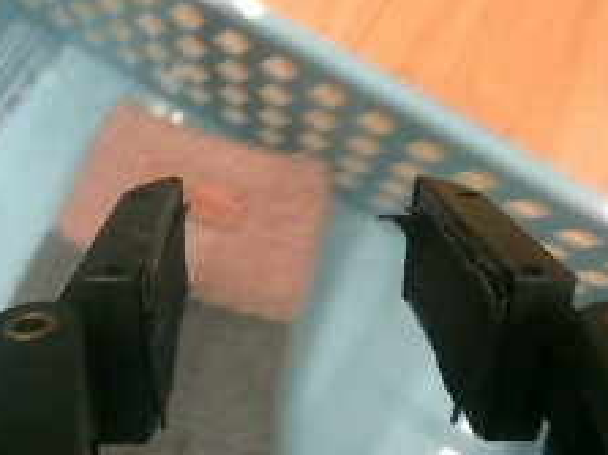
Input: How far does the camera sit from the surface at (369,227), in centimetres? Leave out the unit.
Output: 22.6
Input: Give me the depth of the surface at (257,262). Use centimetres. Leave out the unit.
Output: 18.6
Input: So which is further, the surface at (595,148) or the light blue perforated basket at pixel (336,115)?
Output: surface at (595,148)
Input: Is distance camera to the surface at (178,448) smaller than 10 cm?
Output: No
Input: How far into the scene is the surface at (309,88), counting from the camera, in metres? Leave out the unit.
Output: 0.165
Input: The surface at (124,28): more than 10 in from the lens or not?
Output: No
